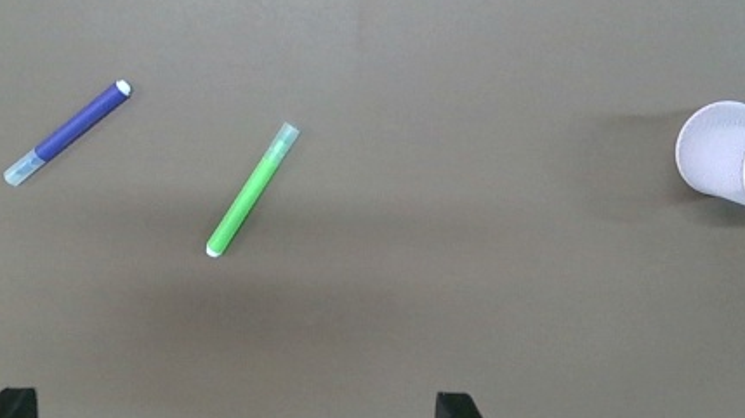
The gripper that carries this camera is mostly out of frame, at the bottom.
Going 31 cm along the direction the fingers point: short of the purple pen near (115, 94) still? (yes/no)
Yes.
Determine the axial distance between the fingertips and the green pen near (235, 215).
Roughly 40.9 cm.
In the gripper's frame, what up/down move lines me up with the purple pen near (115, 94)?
7.6 cm up.
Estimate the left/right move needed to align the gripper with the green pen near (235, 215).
3.0 cm left.
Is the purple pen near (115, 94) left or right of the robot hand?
Left.
